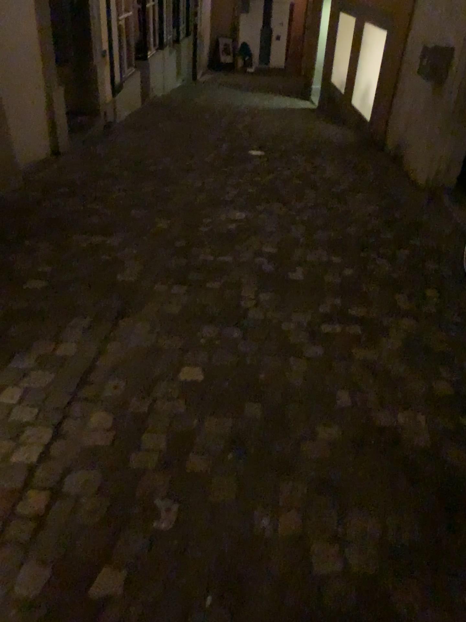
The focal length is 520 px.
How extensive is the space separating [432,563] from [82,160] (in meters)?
4.44

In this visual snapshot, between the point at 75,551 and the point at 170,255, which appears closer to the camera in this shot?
the point at 75,551

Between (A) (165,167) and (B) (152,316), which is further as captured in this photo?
(A) (165,167)

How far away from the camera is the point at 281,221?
3768 mm

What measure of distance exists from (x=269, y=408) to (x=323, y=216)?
2.38m

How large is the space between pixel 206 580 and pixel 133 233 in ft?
7.98

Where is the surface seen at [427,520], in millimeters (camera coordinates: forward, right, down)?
(1473, 555, 613)

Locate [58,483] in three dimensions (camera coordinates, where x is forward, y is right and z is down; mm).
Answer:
(1542, -517, 533)

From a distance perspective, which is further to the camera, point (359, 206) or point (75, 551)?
point (359, 206)

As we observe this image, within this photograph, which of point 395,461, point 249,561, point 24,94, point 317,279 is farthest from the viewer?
point 24,94

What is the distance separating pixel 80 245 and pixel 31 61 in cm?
205

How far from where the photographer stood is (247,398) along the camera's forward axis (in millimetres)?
1918

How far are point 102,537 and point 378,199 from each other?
3.75 meters

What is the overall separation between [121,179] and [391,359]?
9.86ft

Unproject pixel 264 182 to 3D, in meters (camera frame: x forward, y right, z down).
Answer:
(4.65, 0.29, -1.09)

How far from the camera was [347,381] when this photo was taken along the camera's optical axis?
2047 millimetres

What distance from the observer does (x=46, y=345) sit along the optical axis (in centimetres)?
216

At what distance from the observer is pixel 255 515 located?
1459 millimetres

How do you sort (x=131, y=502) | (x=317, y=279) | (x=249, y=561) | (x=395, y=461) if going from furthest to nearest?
(x=317, y=279) > (x=395, y=461) > (x=131, y=502) > (x=249, y=561)

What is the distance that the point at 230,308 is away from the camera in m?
2.53

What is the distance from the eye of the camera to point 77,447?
1.67 metres

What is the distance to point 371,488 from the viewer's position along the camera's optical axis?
5.12 feet

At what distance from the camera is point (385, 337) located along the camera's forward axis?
2.37 m
